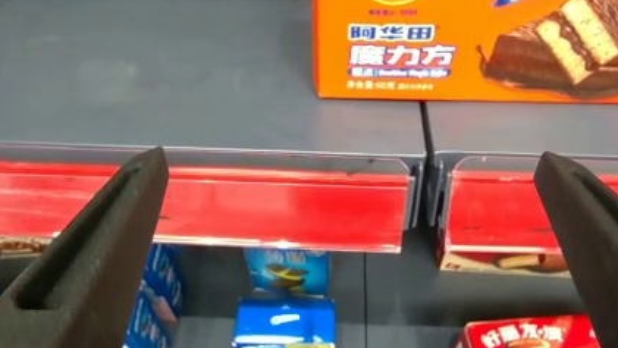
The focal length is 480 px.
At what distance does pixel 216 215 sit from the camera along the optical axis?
24.3cm

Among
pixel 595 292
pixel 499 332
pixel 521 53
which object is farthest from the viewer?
pixel 499 332

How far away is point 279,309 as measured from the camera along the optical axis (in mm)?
487

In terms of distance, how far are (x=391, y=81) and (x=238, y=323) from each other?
326mm

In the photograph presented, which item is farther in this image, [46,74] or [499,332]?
[499,332]

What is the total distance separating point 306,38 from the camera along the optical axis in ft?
0.947

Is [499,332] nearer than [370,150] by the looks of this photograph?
No

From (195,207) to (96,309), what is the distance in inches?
6.31

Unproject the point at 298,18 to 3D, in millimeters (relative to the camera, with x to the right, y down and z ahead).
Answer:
(-7, -98, 303)

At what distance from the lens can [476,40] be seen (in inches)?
8.87

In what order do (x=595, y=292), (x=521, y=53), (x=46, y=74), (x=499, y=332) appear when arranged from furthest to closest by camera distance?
(x=499, y=332), (x=46, y=74), (x=521, y=53), (x=595, y=292)

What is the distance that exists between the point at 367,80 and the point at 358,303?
17.20 inches

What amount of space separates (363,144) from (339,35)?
2.08 inches

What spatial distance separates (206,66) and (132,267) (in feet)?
0.641

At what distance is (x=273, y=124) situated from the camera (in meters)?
0.246

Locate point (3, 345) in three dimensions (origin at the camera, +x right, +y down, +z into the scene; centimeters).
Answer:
(-4.4, 2.5, 7.0)

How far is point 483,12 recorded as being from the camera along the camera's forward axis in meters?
0.215

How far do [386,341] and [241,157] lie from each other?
0.437m

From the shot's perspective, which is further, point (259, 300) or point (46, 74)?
point (259, 300)

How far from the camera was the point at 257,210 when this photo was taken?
0.788 ft

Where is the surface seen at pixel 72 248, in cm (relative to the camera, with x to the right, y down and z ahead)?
(-4.3, 1.4, 8.7)

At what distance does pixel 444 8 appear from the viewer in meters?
0.214

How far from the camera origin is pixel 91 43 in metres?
0.293
